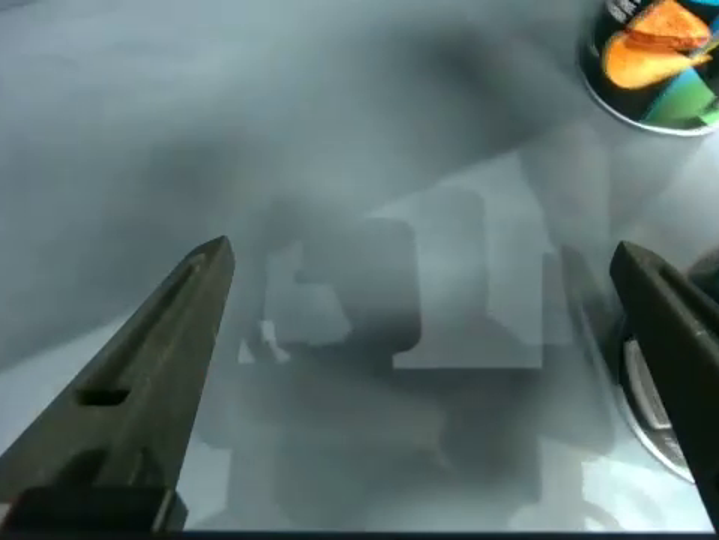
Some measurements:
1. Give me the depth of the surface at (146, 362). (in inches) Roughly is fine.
That's 3 inches.
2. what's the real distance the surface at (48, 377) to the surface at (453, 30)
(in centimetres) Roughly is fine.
20 centimetres
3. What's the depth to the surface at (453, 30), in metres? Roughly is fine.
Roughly 0.21 metres from the viewpoint.
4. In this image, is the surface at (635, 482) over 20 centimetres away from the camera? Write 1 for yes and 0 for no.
0
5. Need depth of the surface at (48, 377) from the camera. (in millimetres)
The surface at (48, 377) sits about 156 millimetres away.
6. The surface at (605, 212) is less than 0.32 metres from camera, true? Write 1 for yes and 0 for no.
1
